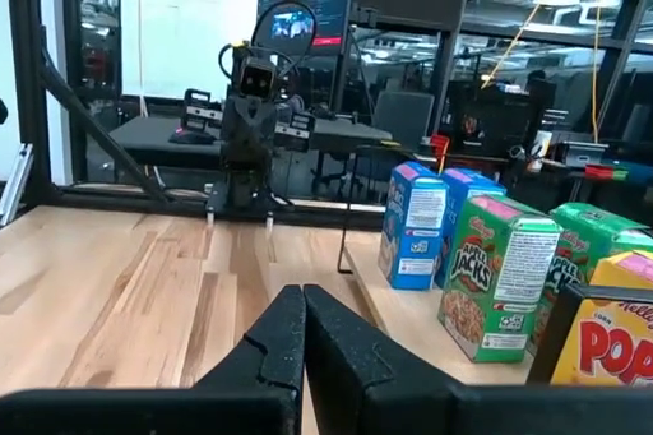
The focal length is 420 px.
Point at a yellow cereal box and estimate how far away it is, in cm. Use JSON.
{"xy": [611, 356], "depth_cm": 23.5}
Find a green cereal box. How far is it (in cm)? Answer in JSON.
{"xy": [506, 235], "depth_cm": 30.3}
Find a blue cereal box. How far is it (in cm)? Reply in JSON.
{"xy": [416, 198], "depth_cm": 42.1}
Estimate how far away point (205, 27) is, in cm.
295.6
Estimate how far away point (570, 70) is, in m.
3.676
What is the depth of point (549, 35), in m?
3.731
